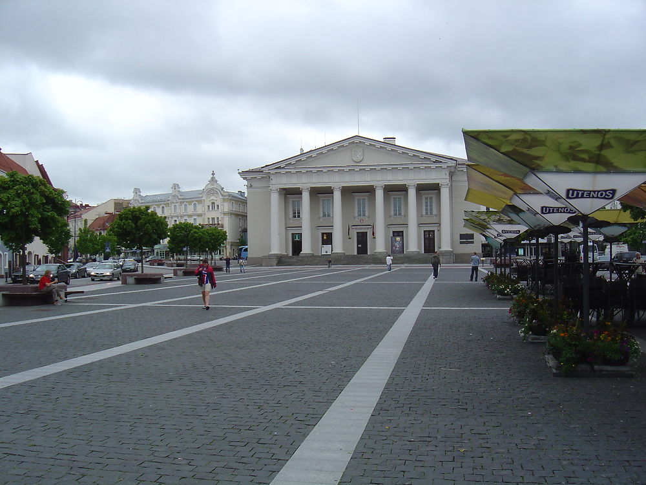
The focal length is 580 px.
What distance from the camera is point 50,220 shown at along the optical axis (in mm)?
23484

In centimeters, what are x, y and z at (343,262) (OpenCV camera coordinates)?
(243, 243, 6894)

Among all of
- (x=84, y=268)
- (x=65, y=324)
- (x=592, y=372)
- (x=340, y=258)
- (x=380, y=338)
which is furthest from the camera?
(x=340, y=258)

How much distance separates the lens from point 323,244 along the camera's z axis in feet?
254

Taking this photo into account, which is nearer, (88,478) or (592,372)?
(88,478)

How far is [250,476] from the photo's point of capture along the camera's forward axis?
4.41 metres

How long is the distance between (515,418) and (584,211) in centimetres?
369

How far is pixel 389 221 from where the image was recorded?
75.8 meters

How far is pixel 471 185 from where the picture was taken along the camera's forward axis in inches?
467

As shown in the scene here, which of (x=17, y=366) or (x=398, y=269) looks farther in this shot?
(x=398, y=269)

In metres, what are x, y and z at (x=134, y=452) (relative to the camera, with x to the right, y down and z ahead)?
(-1.62, 1.80, 4.96)

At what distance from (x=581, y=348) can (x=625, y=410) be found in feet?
5.61

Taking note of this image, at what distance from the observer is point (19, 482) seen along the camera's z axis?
434cm

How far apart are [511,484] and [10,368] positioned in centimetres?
749

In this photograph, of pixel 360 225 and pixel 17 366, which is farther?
pixel 360 225

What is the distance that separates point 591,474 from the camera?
14.3ft

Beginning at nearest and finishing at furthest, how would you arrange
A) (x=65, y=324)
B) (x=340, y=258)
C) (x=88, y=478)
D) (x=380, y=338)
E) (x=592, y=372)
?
(x=88, y=478) → (x=592, y=372) → (x=380, y=338) → (x=65, y=324) → (x=340, y=258)

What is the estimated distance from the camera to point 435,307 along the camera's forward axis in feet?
56.1

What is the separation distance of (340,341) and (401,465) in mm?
6238

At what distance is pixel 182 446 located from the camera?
5.09 metres

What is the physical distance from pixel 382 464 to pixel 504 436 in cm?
134

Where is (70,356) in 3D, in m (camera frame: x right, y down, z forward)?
(-4.18, 1.89, 9.55)

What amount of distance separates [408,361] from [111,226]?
1517 inches
